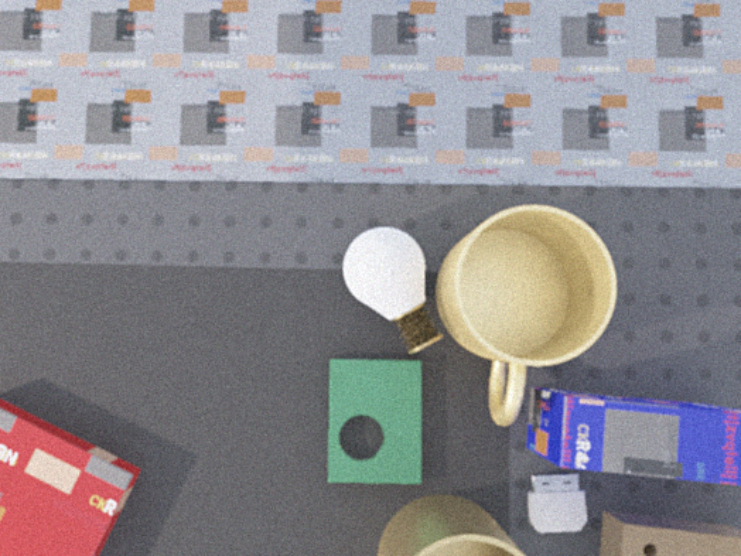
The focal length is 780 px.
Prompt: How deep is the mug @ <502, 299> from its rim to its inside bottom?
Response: 8.3 centimeters.

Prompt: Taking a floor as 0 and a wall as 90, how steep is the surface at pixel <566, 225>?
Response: 89°.

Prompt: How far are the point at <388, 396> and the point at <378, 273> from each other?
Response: 9.1 centimeters.

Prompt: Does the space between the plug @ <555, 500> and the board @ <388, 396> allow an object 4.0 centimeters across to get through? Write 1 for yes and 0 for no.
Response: 1

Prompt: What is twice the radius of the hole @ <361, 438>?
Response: 3.1 centimeters.

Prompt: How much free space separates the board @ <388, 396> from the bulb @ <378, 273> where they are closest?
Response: 1.1 centimeters.

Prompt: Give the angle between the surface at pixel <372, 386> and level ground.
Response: 0°.

